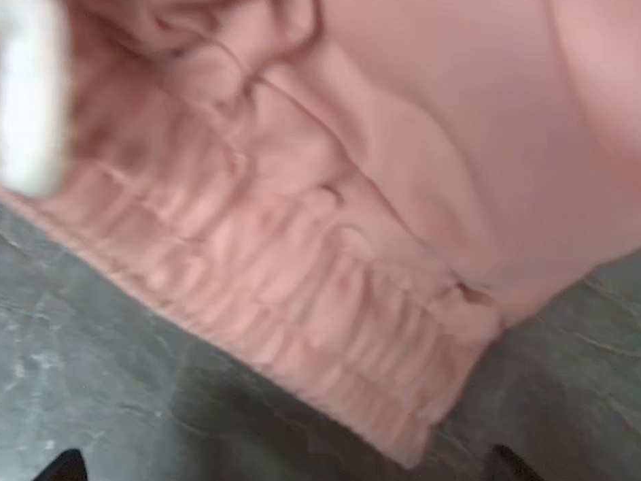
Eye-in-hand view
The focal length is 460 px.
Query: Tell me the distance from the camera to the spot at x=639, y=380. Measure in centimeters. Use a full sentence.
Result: From the look of it, the spot at x=639, y=380 is 15.2 cm from the camera.
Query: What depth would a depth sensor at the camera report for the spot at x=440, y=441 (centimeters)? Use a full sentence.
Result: Along the camera's viewing axis, the spot at x=440, y=441 is 13.9 cm out.
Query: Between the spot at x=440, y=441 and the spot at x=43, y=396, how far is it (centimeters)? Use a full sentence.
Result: Taking depth into account, the spot at x=43, y=396 and the spot at x=440, y=441 are 11.4 cm apart.
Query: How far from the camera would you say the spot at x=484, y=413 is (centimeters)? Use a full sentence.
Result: The camera depth at the spot at x=484, y=413 is 14.3 cm.
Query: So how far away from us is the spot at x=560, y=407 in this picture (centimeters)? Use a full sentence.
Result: The range from the camera to the spot at x=560, y=407 is 14.7 cm.
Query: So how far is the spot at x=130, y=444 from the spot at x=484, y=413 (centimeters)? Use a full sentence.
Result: The vector from the spot at x=130, y=444 to the spot at x=484, y=413 has a length of 10.2 cm.
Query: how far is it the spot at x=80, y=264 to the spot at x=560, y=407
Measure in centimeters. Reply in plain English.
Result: Straight-line distance, the spot at x=80, y=264 to the spot at x=560, y=407: 15.0 cm.
